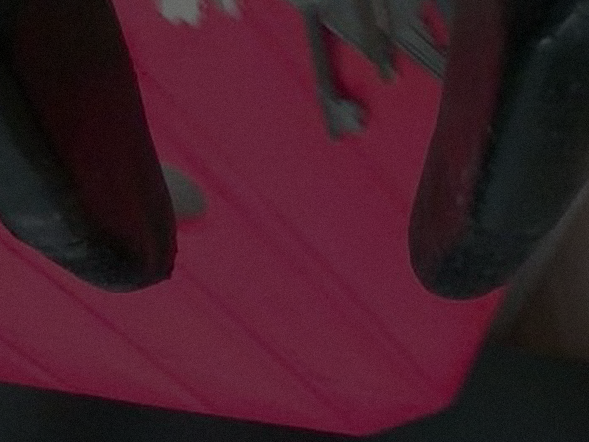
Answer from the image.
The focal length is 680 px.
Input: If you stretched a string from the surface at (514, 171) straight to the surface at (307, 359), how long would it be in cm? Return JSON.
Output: {"estimate_cm": 23.4}
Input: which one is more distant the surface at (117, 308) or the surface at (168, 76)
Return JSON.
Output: {"estimate": "surface at (117, 308)"}
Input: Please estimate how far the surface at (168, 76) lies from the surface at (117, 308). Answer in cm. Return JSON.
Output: {"estimate_cm": 11.3}
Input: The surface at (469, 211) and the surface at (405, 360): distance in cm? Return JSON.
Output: {"estimate_cm": 22.2}
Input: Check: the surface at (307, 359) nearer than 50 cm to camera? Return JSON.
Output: {"estimate": true}
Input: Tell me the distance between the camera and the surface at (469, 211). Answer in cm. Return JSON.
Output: {"estimate_cm": 6.9}
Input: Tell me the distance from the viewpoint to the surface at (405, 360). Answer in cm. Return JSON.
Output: {"estimate_cm": 28.1}
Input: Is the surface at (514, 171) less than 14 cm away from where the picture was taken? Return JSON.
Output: {"estimate": true}
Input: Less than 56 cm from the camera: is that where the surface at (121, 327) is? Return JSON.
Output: {"estimate": true}
